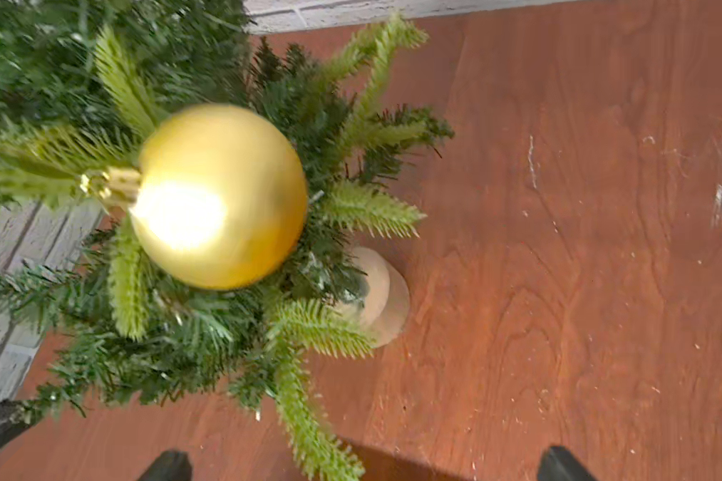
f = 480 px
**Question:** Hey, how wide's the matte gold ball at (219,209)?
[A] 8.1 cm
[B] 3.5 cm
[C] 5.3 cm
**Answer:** [C] 5.3 cm

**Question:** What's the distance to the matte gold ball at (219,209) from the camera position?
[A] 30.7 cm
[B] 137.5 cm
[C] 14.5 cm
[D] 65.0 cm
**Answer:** [C] 14.5 cm

